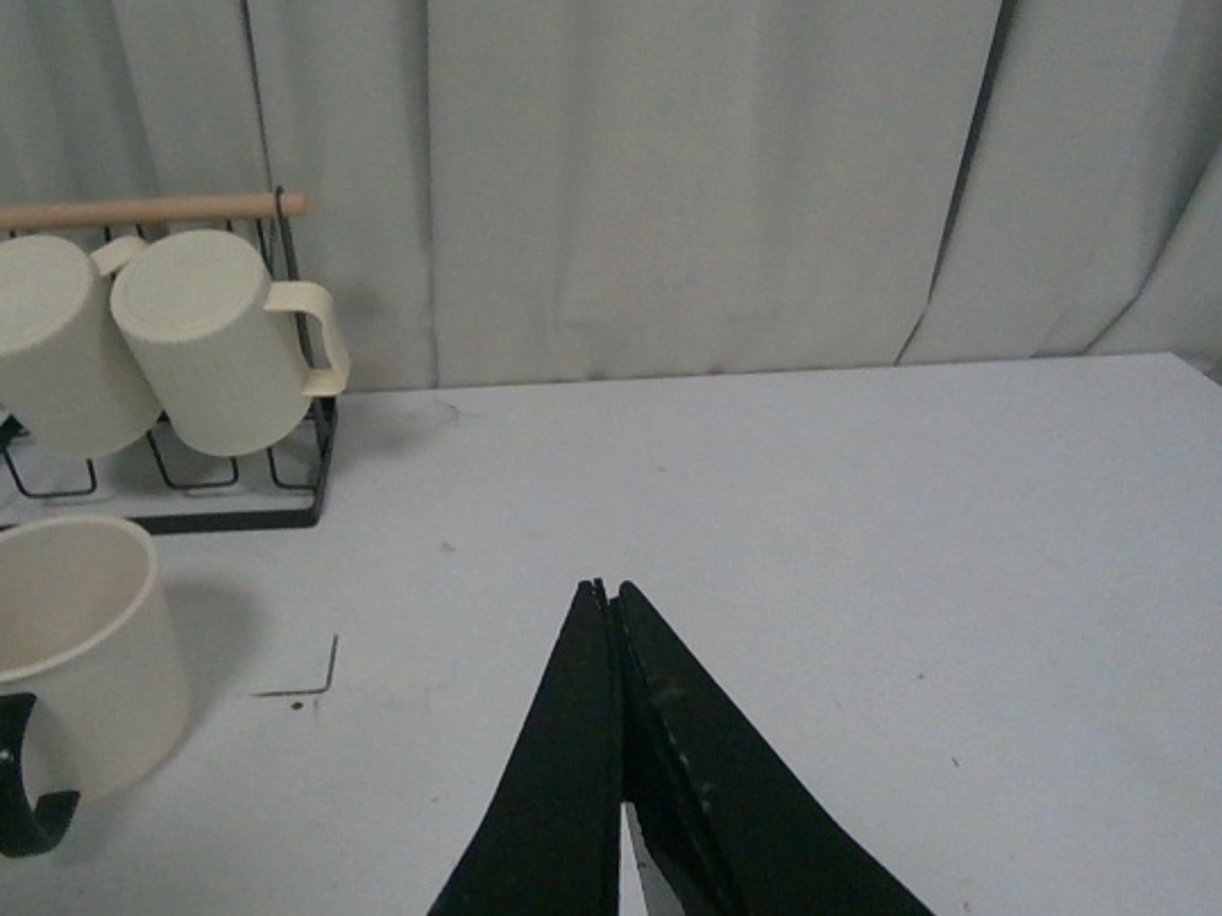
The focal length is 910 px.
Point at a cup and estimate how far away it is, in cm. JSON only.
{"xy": [85, 658], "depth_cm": 33.0}
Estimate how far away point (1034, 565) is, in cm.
49.1
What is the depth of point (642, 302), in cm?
61.8
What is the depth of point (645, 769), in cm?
7.9
